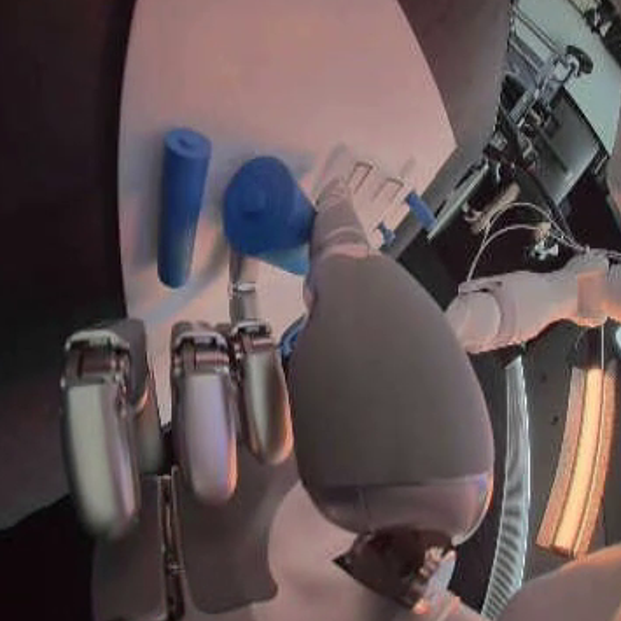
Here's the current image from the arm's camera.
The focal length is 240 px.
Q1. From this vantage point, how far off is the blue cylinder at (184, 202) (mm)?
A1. about 65 millimeters

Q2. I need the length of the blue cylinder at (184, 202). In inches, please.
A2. about 1.9 inches

